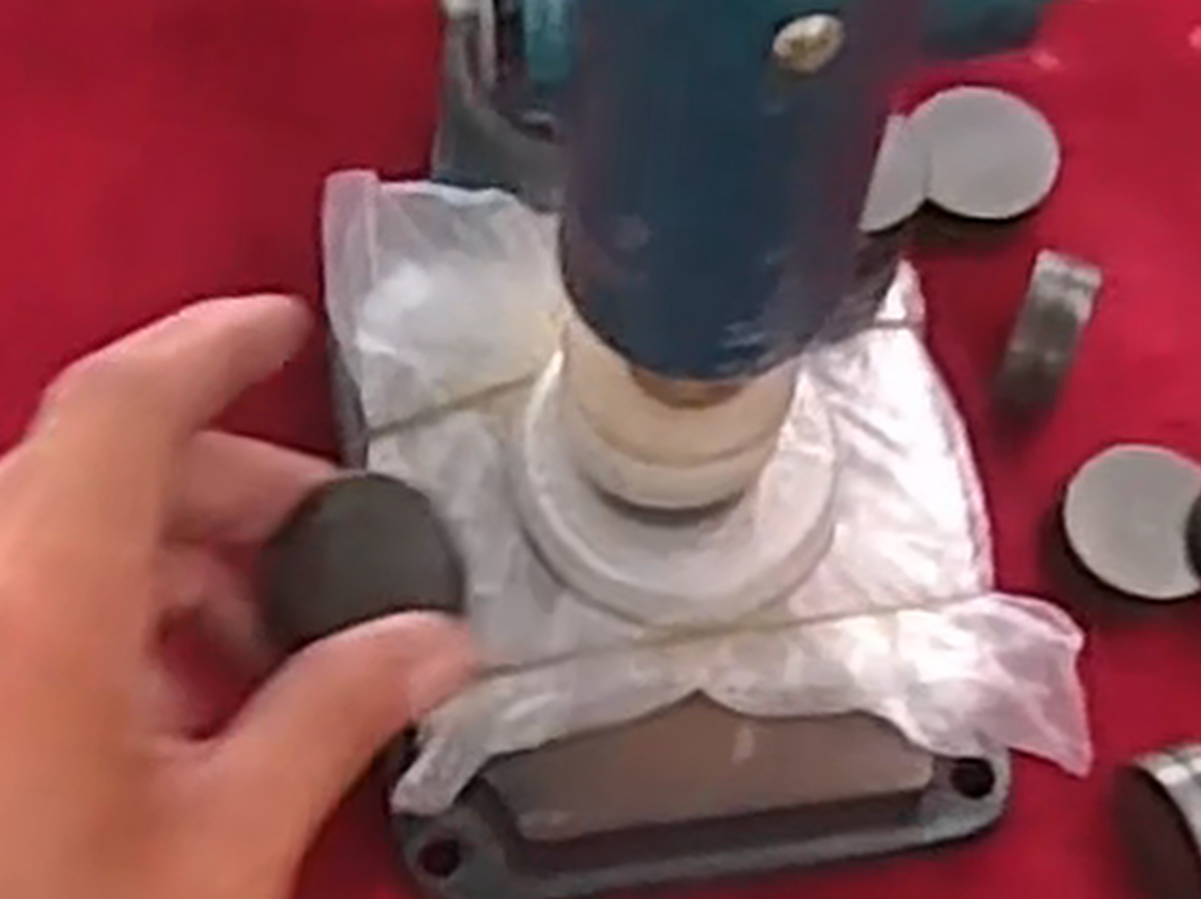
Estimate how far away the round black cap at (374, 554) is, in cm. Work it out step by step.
Edges: (255, 565), (464, 565)
Actual size ≈ 3.6 cm
Size in pixels = 464 - 255 = 209 px
Focal length ≈ 2090 px
Depth = focal length × actual size / size in pixels = 2090 × 3.6 / 209 = 36.0 cm
